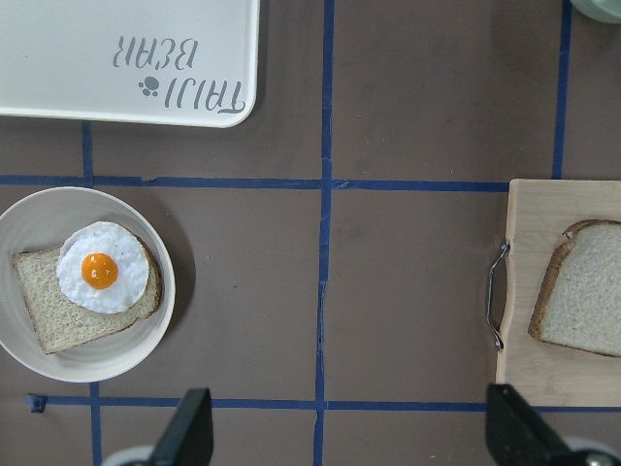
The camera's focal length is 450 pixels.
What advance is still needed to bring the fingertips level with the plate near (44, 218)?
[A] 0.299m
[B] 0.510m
A
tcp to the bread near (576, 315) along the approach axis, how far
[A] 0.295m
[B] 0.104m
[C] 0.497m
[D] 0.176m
A
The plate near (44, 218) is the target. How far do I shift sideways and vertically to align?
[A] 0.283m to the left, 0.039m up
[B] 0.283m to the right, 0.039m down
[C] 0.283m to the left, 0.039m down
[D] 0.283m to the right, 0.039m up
A
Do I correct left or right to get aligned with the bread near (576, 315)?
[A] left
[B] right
B
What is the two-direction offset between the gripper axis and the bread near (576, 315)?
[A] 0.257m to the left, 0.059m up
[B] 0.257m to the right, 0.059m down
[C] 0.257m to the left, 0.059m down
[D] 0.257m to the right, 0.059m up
B
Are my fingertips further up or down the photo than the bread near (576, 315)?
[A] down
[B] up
A
